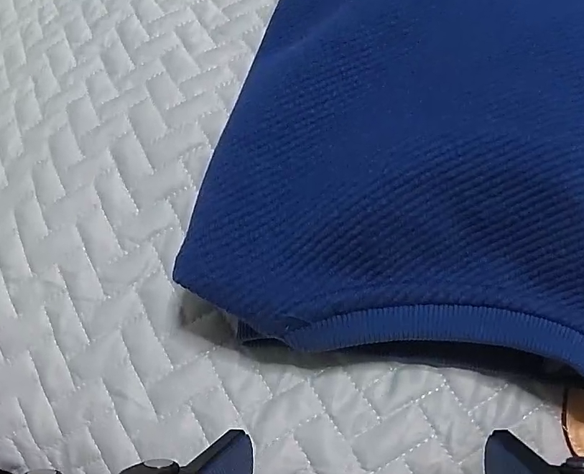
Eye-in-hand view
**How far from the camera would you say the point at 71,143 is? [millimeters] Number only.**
269

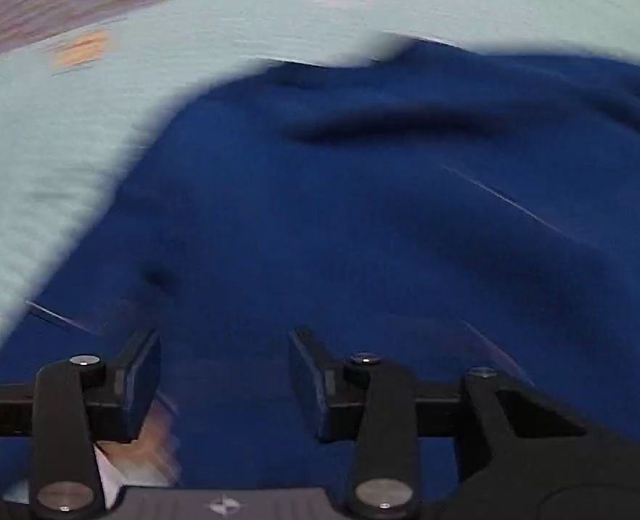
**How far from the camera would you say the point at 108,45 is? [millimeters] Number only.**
612

